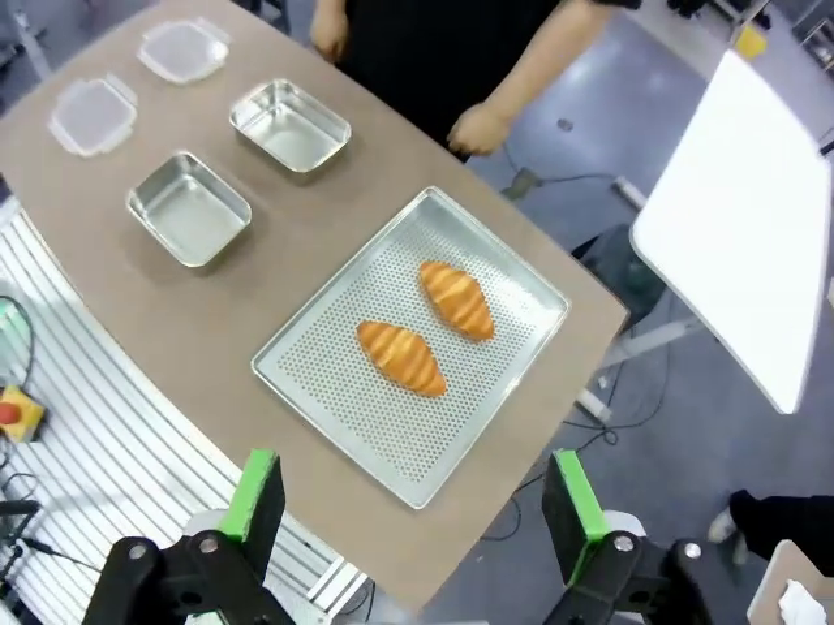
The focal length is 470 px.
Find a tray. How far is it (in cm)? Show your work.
Position in the image: (430, 436)
Edge pixels: (338, 272), (497, 411)
Size in pixels = sqrt((497 - 338)^2 + (411 - 272)^2) = 211 px
Real size ≈ 30.8 cm
Depth = focal length * real size / size in pixels = 470 * 30.8 / 211 = 68.6 cm
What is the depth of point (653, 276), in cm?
131.2
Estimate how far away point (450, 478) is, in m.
0.635
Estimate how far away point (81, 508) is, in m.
0.615
